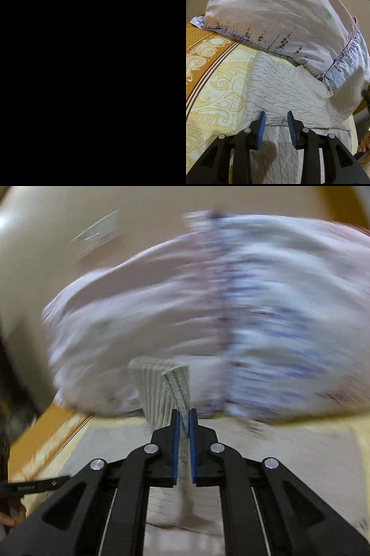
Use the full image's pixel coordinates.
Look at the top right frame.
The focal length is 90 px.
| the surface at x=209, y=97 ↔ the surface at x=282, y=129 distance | 12.0 centimeters |
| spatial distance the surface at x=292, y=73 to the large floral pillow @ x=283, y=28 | 12.4 centimeters |
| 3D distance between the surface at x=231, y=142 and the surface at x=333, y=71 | 40.6 centimeters |
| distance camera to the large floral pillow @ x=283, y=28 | 17.6 centimeters |
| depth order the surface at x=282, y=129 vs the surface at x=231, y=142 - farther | the surface at x=282, y=129 |
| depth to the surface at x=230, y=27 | 16.5 centimeters |
